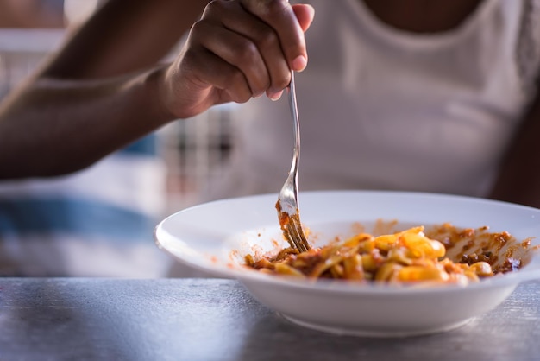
Operator: Any idea how far the fork tines at column 296, row 234 is from the pasta at column 377, row 260? Tell me briefly.
Robot: Approximately 11.1 cm.
Operator: does the camera sit more than 30 cm from the pasta
Robot: yes
Operator: How far is the fork tines from me, looking through this camera? Tell me briefly.
Robot: Roughly 68.7 cm from the viewpoint.
